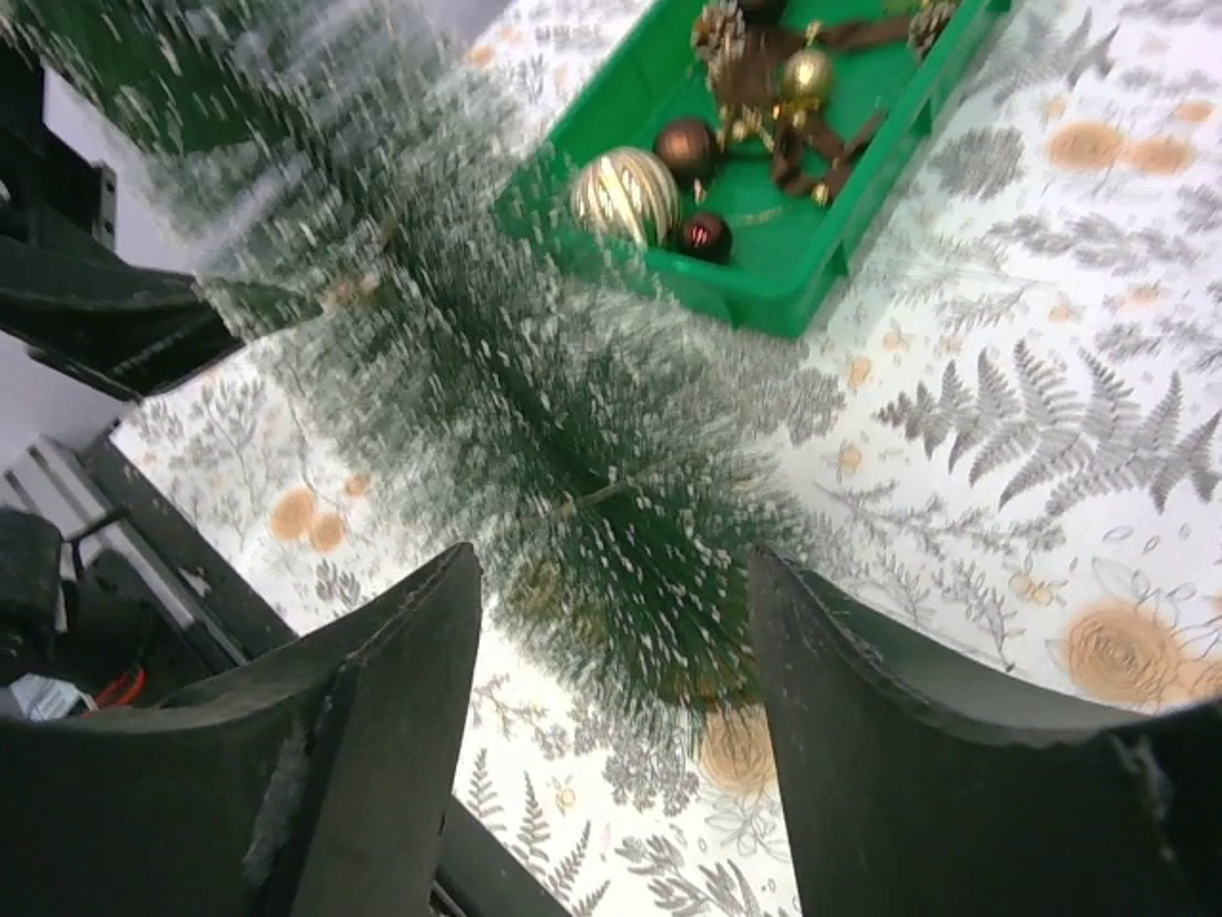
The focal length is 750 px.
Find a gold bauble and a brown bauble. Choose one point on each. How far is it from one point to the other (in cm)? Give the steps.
Gold bauble: at (808, 77), depth ≈ 51.9 cm
Brown bauble: at (684, 144), depth ≈ 52.0 cm
Offset in the image plane ≈ 9.9 cm
Depth offset = 52.0 - 51.9 = 0.1 cm
Distance = √(offset in the image plane² + depth offset²) = √(9.9² + 0.1²) = 9.9 cm
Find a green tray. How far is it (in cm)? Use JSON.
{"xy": [778, 253], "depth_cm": 49.2}
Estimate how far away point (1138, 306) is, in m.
0.393
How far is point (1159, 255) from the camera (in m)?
0.402
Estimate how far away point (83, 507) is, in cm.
63.2
